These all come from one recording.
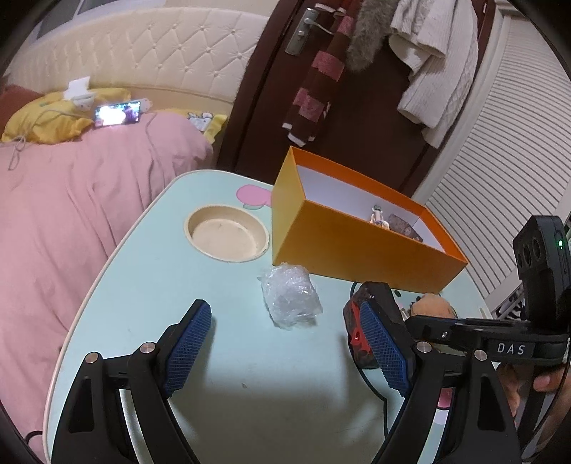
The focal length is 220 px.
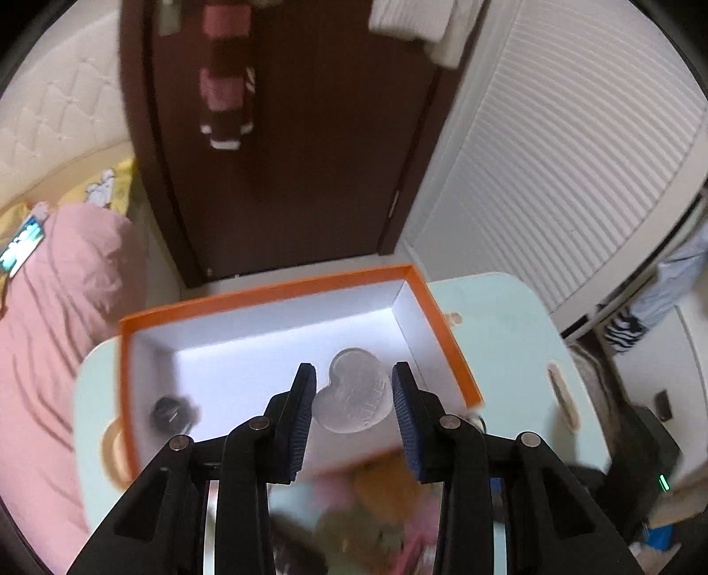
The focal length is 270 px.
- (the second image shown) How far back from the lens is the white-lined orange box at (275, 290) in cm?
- 19.4 cm
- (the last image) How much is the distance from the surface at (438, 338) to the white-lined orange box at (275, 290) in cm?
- 12.9 cm
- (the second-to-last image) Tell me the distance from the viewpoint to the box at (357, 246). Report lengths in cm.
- 17.2 cm
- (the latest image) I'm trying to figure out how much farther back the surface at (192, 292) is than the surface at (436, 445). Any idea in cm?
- 76.6 cm
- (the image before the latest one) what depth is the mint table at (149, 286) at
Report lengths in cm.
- 12.3 cm
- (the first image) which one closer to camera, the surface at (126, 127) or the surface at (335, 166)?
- the surface at (335, 166)
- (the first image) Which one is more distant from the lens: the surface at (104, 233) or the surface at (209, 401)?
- the surface at (104, 233)
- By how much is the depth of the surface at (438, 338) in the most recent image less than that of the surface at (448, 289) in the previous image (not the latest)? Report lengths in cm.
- 7.1 cm
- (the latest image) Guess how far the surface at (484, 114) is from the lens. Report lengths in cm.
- 51.3 cm
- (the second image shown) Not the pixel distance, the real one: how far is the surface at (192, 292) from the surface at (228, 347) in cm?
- 76.6 cm
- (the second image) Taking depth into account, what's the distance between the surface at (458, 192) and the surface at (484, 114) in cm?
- 24.5 cm
